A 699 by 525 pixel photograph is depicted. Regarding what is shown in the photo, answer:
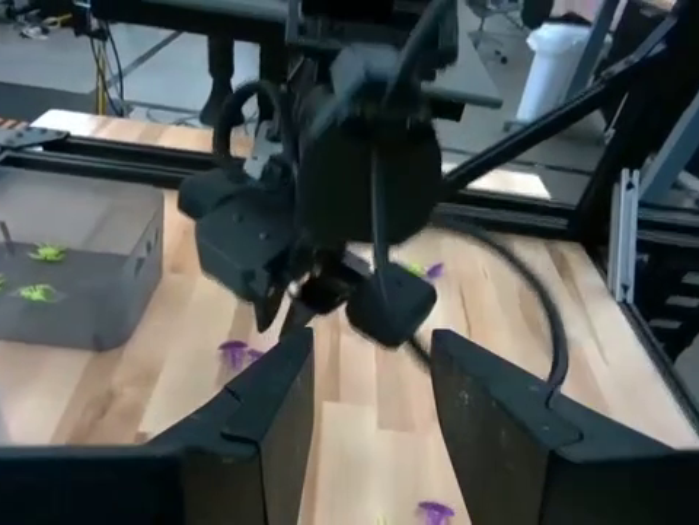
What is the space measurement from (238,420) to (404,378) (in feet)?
1.16

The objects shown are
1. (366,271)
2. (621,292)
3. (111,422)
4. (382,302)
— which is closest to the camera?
(382,302)

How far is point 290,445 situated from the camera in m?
0.07

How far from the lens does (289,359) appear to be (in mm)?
86

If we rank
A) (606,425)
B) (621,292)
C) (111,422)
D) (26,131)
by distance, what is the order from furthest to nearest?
1. (26,131)
2. (621,292)
3. (111,422)
4. (606,425)

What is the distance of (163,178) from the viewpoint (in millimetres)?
569

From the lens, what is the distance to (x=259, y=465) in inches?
2.20

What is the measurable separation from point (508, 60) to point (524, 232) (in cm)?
397.3

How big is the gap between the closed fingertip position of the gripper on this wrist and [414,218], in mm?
107

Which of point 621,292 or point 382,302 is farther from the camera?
point 621,292

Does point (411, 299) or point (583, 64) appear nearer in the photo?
point (411, 299)

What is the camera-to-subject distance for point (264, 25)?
2.602 feet

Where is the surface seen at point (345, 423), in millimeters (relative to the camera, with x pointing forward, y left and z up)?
(360, 3, -123)

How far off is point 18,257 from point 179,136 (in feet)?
0.99

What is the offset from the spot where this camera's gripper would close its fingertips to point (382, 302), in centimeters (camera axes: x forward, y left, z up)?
(15.8, -1.2, -0.3)

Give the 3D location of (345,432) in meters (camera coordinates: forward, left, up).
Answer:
(0.354, 0.003, -0.128)

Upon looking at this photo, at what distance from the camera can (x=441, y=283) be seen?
51.0 centimetres

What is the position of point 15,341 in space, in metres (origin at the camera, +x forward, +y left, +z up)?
(0.368, 0.271, -0.064)

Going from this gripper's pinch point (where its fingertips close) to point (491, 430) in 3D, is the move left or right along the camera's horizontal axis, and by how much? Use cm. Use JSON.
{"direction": "right", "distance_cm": 1.7}

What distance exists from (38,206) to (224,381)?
258 mm

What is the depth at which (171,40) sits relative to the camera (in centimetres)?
358.7

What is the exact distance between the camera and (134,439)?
0.32 meters

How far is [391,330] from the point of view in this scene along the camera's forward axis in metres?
0.27

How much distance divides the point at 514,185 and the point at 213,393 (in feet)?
1.73

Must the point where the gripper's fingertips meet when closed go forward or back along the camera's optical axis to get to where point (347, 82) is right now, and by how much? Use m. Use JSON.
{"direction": "forward", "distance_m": 0.070}

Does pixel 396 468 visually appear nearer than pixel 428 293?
No

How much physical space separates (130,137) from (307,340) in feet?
2.15
